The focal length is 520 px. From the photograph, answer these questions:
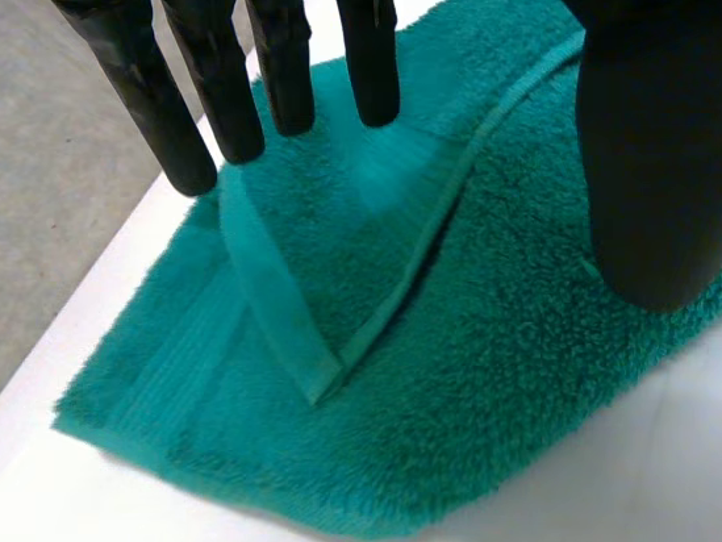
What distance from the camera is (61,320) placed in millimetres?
496

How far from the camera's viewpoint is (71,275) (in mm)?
523

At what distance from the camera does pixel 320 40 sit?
0.44 m

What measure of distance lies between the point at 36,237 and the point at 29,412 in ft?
0.62

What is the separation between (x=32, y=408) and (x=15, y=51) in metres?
0.33

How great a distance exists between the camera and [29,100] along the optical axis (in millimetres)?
491

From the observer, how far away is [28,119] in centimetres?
49.1

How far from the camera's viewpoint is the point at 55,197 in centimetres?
51.0

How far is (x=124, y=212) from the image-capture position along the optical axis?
0.55 meters

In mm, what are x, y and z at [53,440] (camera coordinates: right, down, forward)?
(-191, 105, 325)

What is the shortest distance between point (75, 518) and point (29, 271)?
32.8 cm

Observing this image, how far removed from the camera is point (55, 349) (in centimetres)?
44.9

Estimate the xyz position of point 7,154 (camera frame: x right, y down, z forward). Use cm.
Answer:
(-32.9, -10.8, 48.3)

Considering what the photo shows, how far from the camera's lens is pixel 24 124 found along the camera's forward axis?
490 mm

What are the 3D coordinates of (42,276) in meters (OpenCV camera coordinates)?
(-0.310, 0.006, 0.508)
